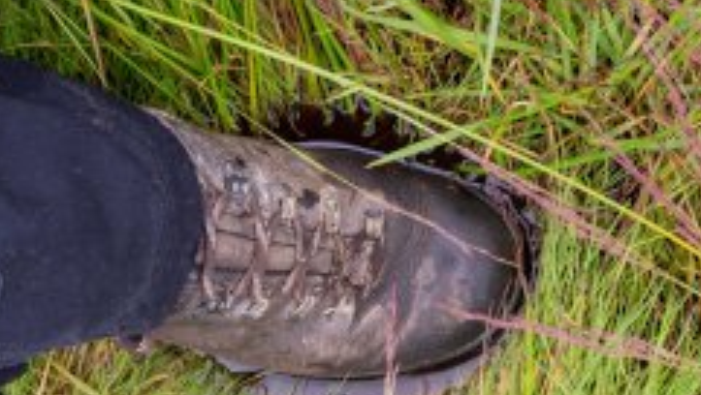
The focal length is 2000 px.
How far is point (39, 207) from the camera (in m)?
0.83
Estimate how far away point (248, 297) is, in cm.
97.8
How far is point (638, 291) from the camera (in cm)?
103.0
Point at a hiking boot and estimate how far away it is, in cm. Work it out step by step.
Position in the image: (341, 259)
Edges: (199, 248), (527, 277)
Size in pixels = sqrt((527 - 199)^2 + (277 - 248)^2) = 329 px
Real size: about 17.0 cm
Depth = focal length * real size / size in pixels = 2000 * 17.0 / 329 = 103.3 cm
